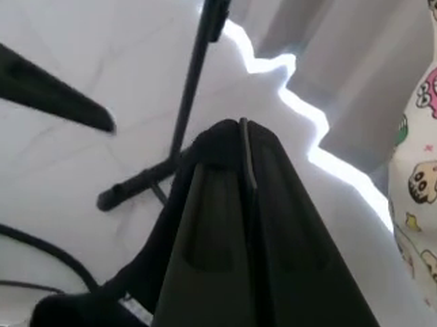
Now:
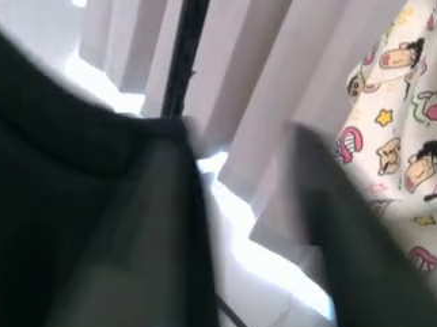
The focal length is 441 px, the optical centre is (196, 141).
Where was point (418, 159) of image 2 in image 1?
out of view
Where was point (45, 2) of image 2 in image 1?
out of view
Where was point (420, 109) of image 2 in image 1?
out of view
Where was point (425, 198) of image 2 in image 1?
out of view
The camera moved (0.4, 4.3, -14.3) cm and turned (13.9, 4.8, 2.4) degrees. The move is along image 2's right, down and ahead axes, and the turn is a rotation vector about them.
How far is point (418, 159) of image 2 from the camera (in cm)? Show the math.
In image 1: out of view, so can't triangulate
Depth ≈ 46.8 cm
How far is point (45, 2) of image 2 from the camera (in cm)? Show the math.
In image 1: out of view, so can't triangulate
Depth ≈ 188.3 cm
